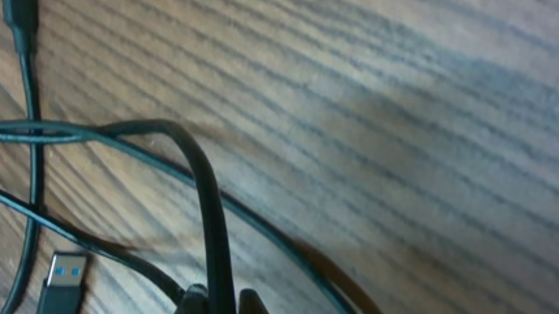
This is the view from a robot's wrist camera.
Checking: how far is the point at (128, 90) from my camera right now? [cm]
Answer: The depth is 15.9 centimeters.
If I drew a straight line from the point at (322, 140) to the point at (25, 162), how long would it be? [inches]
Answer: Somewhere around 4.9 inches.
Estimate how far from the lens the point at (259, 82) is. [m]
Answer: Around 0.148 meters.
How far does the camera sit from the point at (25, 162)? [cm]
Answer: Roughly 16.9 centimeters from the viewpoint.
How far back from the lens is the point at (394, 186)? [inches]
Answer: 5.4 inches or so.
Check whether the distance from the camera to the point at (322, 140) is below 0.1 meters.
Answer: no
